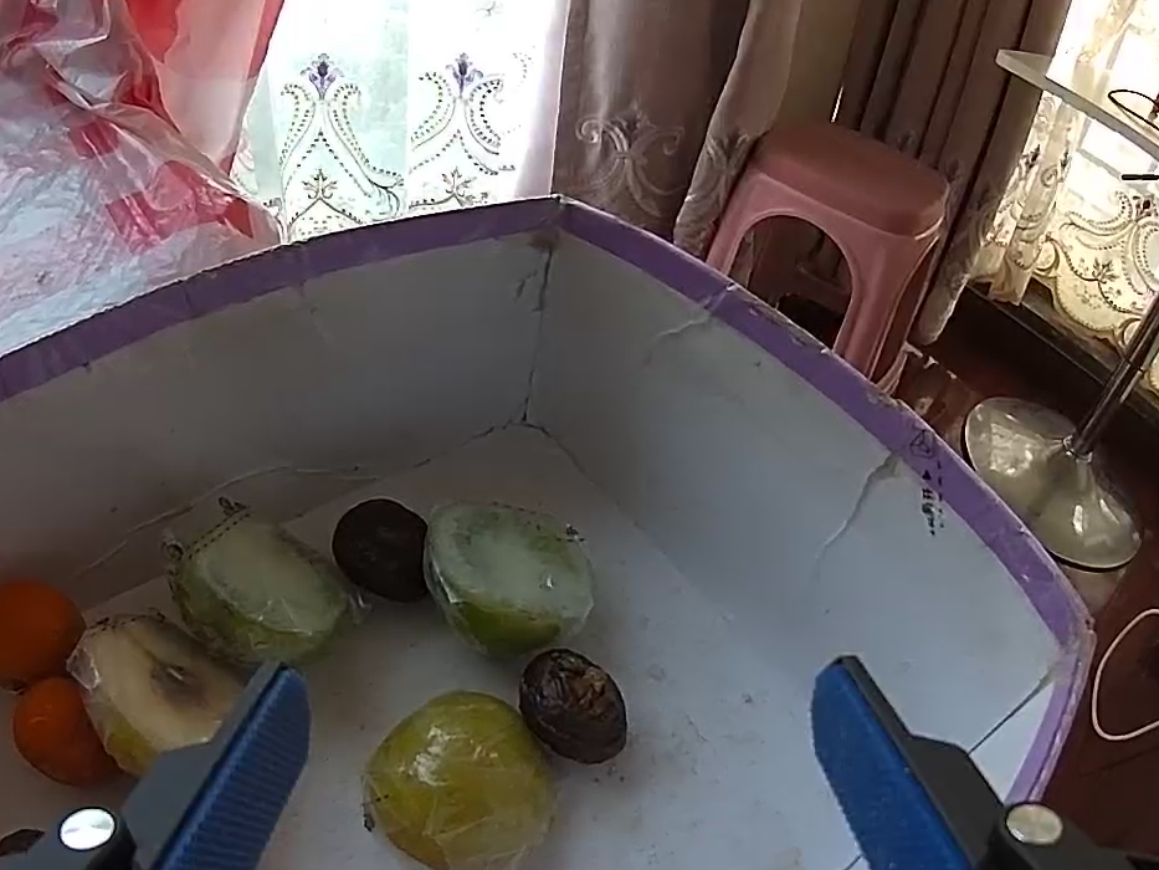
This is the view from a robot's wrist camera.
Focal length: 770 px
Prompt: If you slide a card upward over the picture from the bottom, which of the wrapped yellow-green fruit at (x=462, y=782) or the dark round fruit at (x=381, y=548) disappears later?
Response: The dark round fruit.

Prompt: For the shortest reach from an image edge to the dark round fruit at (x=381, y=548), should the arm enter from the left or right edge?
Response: Left.

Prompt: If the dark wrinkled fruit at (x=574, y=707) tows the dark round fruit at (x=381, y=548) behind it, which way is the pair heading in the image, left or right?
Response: Right.

